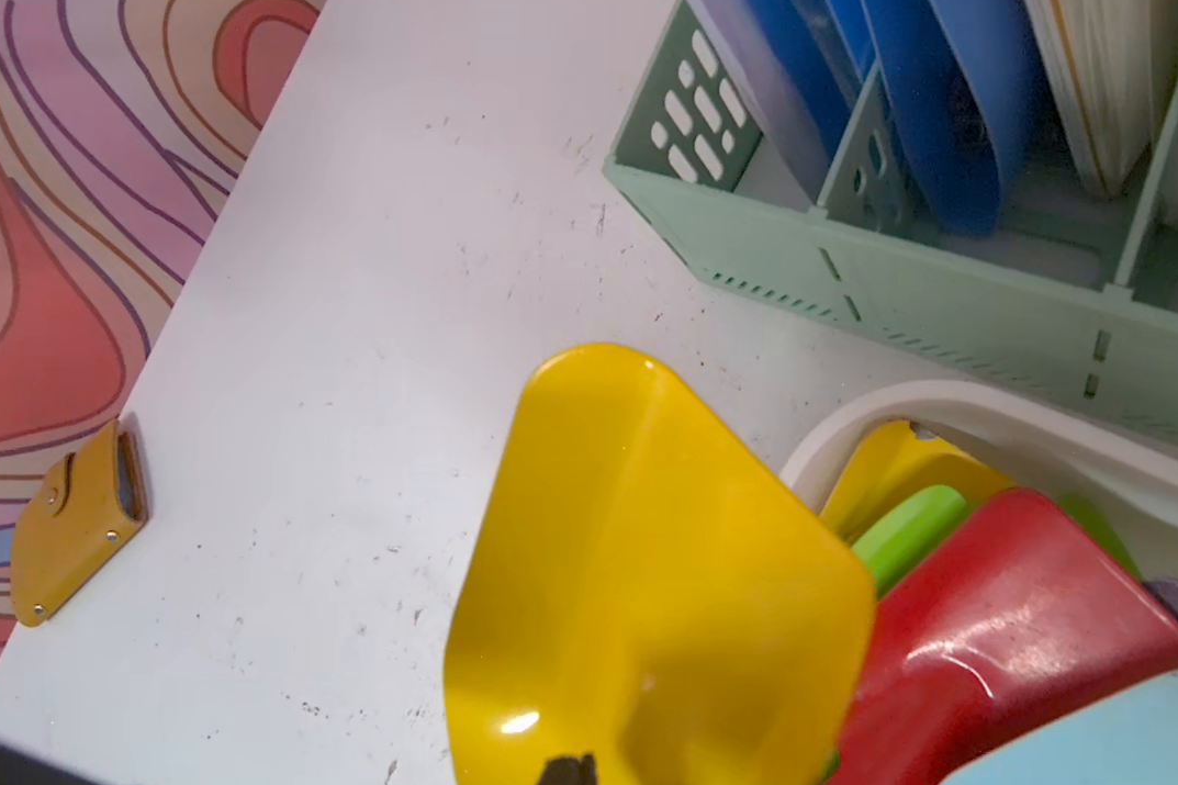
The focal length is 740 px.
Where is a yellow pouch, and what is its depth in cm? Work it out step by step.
Position in the image: (86, 512)
Edges: (11, 583), (136, 457)
Apparent size = sqrt((136 - 11)^2 + (583 - 457)^2) = 177 px
True size: about 10.9 cm
Depth = focal length * true size / apparent size = 740 * 10.9 / 177 = 45.6 cm
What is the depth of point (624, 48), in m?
0.393
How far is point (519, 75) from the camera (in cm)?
42.3
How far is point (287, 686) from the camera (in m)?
0.373
